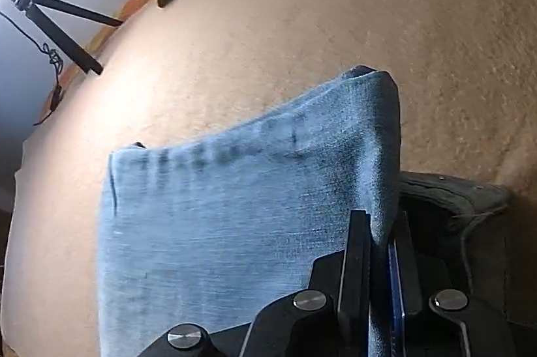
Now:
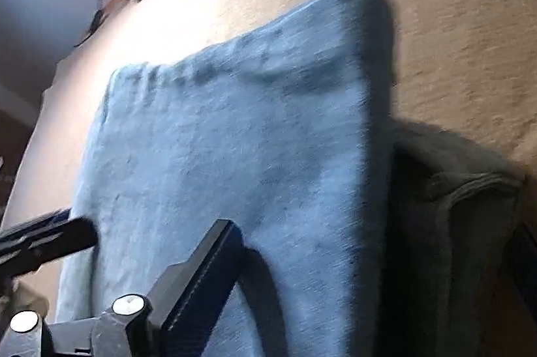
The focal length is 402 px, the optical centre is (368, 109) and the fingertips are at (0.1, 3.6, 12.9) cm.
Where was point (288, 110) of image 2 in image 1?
[325, 180]
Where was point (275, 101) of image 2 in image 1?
[312, 174]
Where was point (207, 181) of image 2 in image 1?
[248, 249]
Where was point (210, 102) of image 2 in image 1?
[237, 180]
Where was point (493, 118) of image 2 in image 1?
[474, 153]
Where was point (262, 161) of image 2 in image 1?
[306, 225]
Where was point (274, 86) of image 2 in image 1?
[308, 162]
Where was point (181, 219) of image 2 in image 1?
[230, 287]
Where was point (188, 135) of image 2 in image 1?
[216, 212]
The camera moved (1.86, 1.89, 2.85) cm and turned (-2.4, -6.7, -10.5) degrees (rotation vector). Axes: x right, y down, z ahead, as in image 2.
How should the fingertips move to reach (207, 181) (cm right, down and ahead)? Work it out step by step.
In image 1: (248, 249)
Lens distortion: large, but it mostly cancels out here
With the camera's turn undone = (248, 249) rotated by (2.4, 6.7, 10.5) degrees = (278, 208)
Disparity in x = 278 - 207 = 71 px
Pixels from centre = 278 - 368 = -90 px
Depth = (focal length * move right - pixels from centre * move ahead) / disparity = (402 * 1.86 - (-90) * 2.85) / 71 = (747.72 - (-256.5)) / 71 = 1004.22 / 71 = 14.1 cm
Right of the camera ~ -6.1 cm
Down from the camera ~ 2.7 cm
Offset = (right, down, depth) - fingertips = (-6.1, 2.7, 14.1) - (0.1, 3.6, 12.9) = (-6.2, -0.9, 1.2) cm
Between the fingers? no
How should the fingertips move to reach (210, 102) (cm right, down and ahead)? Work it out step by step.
In image 1: (237, 180)
Lens distortion: small
With the camera's turn undone = (237, 180) rotated by (2.4, 6.7, 10.5) degrees = (279, 141)
Disparity in x = 279 - 210 = 69 px
Pixels from centre = 279 - 368 = -89 px
Depth = (focal length * move right - pixels from centre * move ahead) / disparity = (402 * 1.86 - (-89) * 2.85) / 69 = (747.72 - (-253.65)) / 69 = 1001.37 / 69 = 14.5 cm
Right of the camera ~ -6.0 cm
Down from the camera ~ -0.3 cm
Offset = (right, down, depth) - fingertips = (-6.0, -0.3, 14.5) - (0.1, 3.6, 12.9) = (-6.1, -3.9, 1.6) cm
Between the fingers? no
